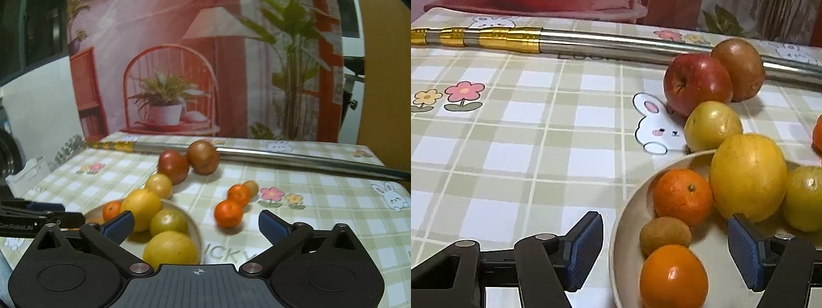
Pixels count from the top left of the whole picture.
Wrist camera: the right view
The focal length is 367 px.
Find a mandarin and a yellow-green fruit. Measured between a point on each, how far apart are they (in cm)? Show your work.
Mandarin: at (683, 196), depth ≈ 21.7 cm
Yellow-green fruit: at (712, 126), depth ≈ 28.0 cm
Gap in the image plane ≈ 5.0 cm
Depth gap = 28.0 - 21.7 = 6.3 cm
Total distance = √(gap in the image plane² + depth gap²) = √(5.0² + 6.3²) = 8.0 cm
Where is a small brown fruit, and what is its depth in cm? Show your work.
Pixel: (665, 234)
Edge pixels: (639, 240), (689, 228)
Apparent span = √((689 - 639)² + (240 - 228)²) = 51 px
Actual span ≈ 2.9 cm
Depth = focal length × actual span / apparent span = 367 × 2.9 / 51 = 20.9 cm
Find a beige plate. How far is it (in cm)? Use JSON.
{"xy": [621, 244], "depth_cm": 19.4}
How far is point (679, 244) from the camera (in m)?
0.200
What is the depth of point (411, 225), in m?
0.193
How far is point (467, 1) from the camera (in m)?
0.623
